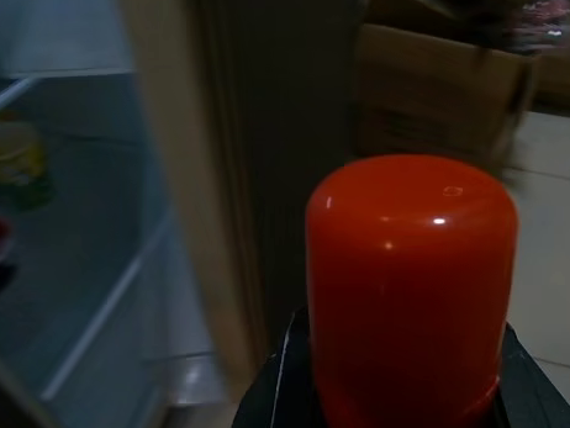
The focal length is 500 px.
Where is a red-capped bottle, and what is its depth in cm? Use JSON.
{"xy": [411, 234], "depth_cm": 5.7}
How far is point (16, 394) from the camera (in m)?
0.491
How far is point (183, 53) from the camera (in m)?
0.234
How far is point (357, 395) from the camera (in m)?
0.064
